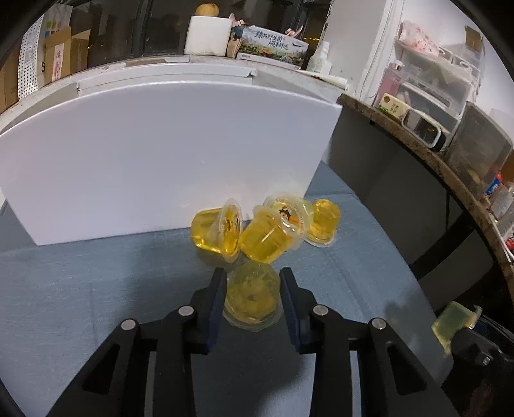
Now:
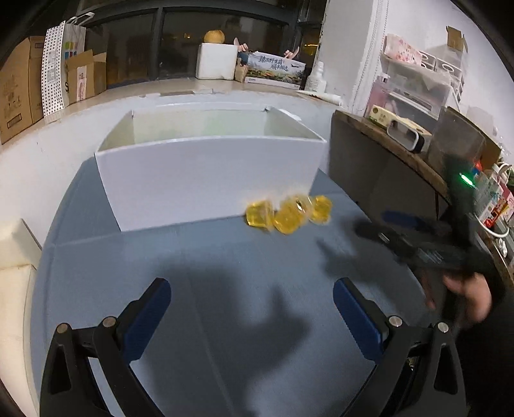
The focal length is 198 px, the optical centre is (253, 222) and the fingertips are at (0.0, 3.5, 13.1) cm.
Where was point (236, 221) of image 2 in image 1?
[183, 238]
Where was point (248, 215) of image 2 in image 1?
[193, 230]
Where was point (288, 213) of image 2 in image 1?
[265, 228]
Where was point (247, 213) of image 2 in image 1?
[193, 228]
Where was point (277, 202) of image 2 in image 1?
[250, 209]
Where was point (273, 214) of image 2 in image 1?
[240, 229]
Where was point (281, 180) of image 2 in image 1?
[266, 173]
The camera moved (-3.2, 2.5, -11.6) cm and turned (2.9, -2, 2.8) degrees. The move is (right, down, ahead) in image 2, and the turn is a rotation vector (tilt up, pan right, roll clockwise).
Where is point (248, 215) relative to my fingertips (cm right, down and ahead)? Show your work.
In image 1: (193, 230)
Lens distortion: small
With the camera's turn undone = (193, 230) rotated by (-2.9, 2, -2.8) degrees = (201, 243)
Shift in x = 201 - 248 = -47 px
Pixels from centre = 201 - 253 = -52 px
Depth = (focal length · move right - pixels from centre · move ahead) / shift = (198 · (-3.2) - (-52) · (-11.6)) / (-47) = (-633.6 - 603.2) / (-47) = -1236.8 / (-47) = 26.3 cm
Right of the camera = (x - centre x) · depth / focal length = (248 - 253) · 26.3 / 198 = -0.7 cm
Down from the camera = (y - centre y) · depth / focal length = (215 - 222) · 26.3 / 198 = -0.9 cm
Offset = (right, down, depth) - fingertips = (-0.7, -0.9, 26.3) - (0.0, 3.5, 13.1) = (-0.7, -4.4, 13.2) cm
Between the fingers? no
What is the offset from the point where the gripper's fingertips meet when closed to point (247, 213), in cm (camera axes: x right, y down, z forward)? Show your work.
In image 1: (193, 228)
Lens distortion: small
With the camera's turn undone = (193, 228) rotated by (-2.9, 2, -2.8) degrees = (201, 241)
Shift in x = 201 - 247 = -46 px
Pixels from centre = 201 - 253 = -52 px
Depth = (focal length · move right - pixels from centre · move ahead) / shift = (198 · (-3.2) - (-52) · (-11.6)) / (-46) = (-633.6 - 603.2) / (-46) = -1236.8 / (-46) = 26.9 cm
Right of the camera = (x - centre x) · depth / focal length = (247 - 253) · 26.9 / 198 = -0.8 cm
Down from the camera = (y - centre y) · depth / focal length = (213 - 222) · 26.9 / 198 = -1.2 cm
Offset = (right, down, depth) - fingertips = (-0.8, -1.2, 26.9) - (0.0, 3.5, 13.1) = (-0.8, -4.7, 13.8) cm
Between the fingers? no
